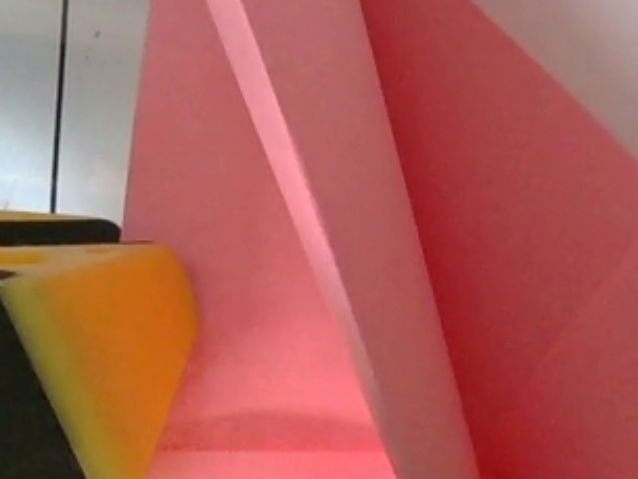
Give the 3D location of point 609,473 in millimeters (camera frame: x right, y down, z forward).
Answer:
(39, 31, 106)

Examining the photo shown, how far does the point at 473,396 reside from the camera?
0.397ft

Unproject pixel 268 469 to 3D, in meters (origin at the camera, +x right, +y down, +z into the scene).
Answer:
(-0.008, 0.038, 0.137)

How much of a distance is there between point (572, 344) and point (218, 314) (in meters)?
0.058

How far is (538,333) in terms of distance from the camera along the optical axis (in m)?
0.113

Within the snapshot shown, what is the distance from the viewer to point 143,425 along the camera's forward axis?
11.7cm

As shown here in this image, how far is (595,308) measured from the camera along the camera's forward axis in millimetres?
107

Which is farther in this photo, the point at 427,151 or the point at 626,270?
the point at 427,151

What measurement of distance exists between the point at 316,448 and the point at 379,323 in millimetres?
48

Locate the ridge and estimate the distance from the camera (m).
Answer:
(342, 206), 0.093 m

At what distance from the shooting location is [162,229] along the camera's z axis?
142 millimetres

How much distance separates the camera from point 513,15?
11.9 centimetres

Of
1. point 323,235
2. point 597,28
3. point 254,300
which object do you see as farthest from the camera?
point 254,300

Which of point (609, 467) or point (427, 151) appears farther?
point (427, 151)

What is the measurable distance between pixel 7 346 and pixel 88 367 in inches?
0.43

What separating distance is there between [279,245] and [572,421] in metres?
0.054

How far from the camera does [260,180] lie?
0.452ft

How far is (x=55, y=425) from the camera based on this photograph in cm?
10.4
